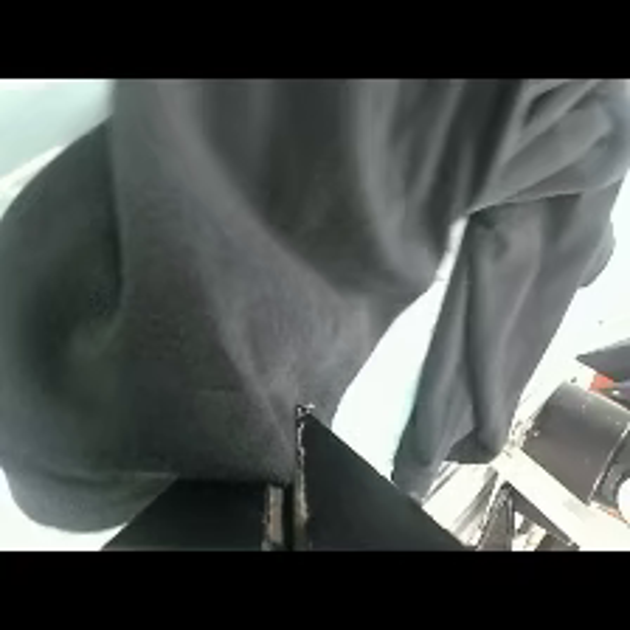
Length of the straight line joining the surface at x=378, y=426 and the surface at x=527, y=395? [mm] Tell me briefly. ~257 millimetres
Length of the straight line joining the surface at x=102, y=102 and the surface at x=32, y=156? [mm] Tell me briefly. ~21 millimetres
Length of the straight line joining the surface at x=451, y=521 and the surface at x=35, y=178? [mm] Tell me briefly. ~511 millimetres
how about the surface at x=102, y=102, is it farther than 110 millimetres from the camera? Yep.
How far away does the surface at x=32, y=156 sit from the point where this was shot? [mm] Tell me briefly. Roughly 149 millimetres.
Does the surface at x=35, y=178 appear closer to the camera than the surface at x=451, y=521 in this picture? Yep.
